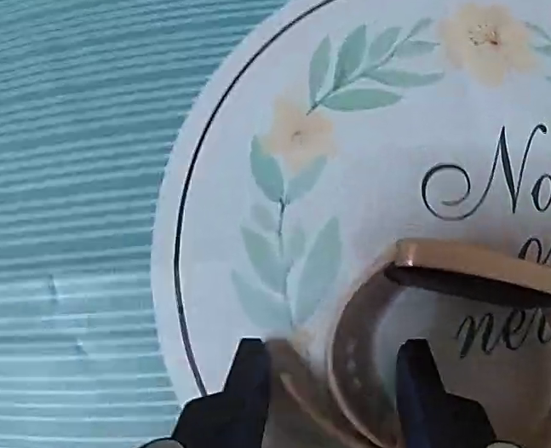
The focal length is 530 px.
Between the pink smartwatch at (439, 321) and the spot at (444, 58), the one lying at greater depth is the spot at (444, 58).
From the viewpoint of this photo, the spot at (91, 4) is 16cm away.
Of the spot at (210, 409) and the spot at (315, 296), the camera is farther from the spot at (315, 296).
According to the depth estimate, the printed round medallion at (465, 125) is 14cm from the camera.
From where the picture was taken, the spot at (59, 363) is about 13cm away.
